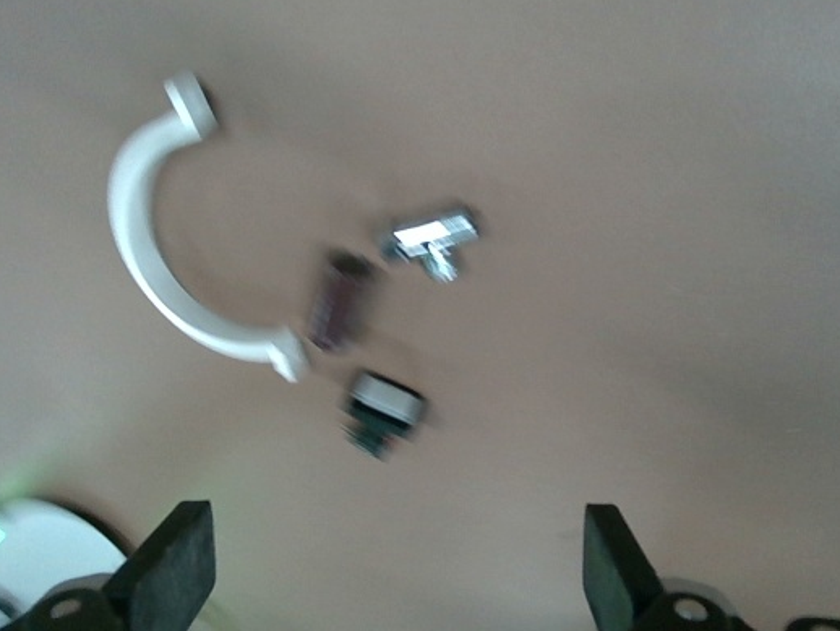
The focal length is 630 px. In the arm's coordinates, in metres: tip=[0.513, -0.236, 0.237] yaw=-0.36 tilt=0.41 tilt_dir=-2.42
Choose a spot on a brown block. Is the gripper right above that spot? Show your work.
Brown block: at (341, 299)
Going straight down, the gripper lands at: (498, 234)
Gap right in the picture ≈ -0.095 m
Gap up in the picture ≈ -0.040 m
Picture right, in the arm's axes = (cos(yaw), sin(yaw)) = (cos(-0.36), sin(-0.36)) = (0.936, -0.352)
Picture up, in the arm's axes = (-sin(yaw), cos(yaw)) = (0.352, 0.936)
Move = gap right * picture right + gap up * picture up = -0.095 * (0.936, -0.352) + (-0.040) * (0.352, 0.936) = (-0.103, -0.004) m
Target = tip + move = (0.513, -0.236) + (-0.103, -0.004) = (0.410, -0.240) m
Length of the move = sqrt((-0.103)^2 + (-0.004)^2) = 0.103 m
Lined up (within 0.02 m)? 0.103 >= 0.02, so no
